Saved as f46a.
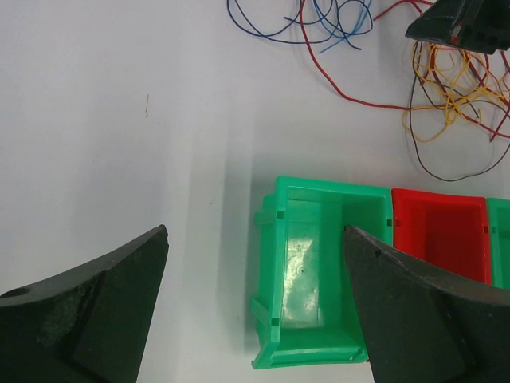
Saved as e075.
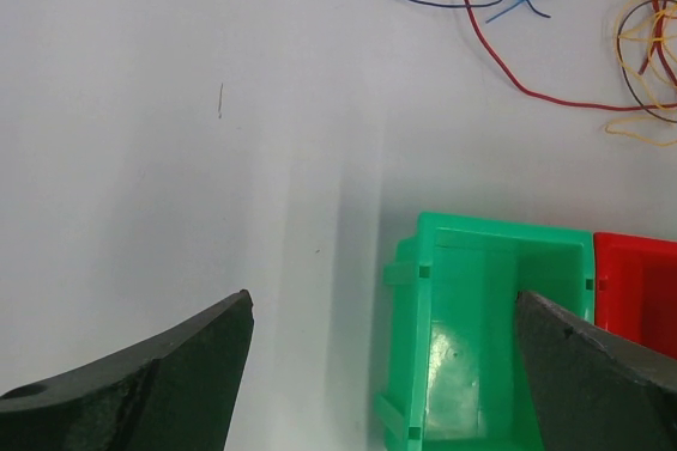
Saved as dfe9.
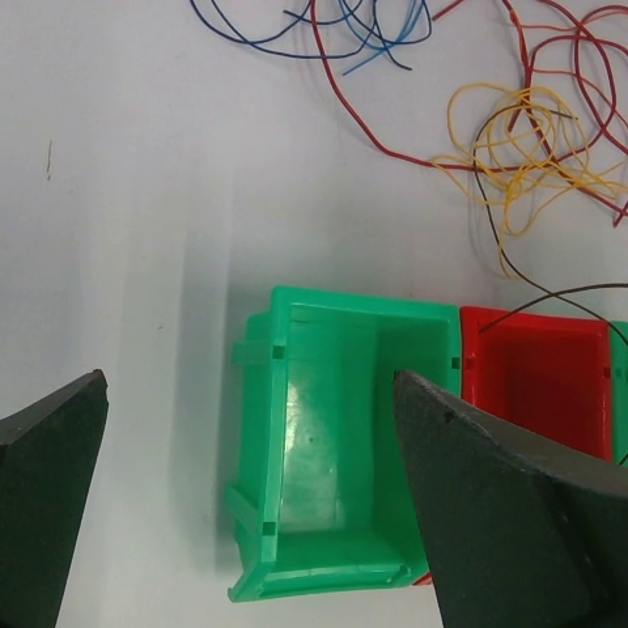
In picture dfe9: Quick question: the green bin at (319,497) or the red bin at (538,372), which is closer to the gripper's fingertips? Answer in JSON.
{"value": "green bin"}
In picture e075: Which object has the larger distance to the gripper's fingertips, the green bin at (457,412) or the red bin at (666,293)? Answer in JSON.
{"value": "red bin"}
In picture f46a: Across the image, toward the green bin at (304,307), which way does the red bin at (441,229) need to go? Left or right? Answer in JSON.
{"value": "left"}
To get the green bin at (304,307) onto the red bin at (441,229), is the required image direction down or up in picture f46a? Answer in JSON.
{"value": "up"}
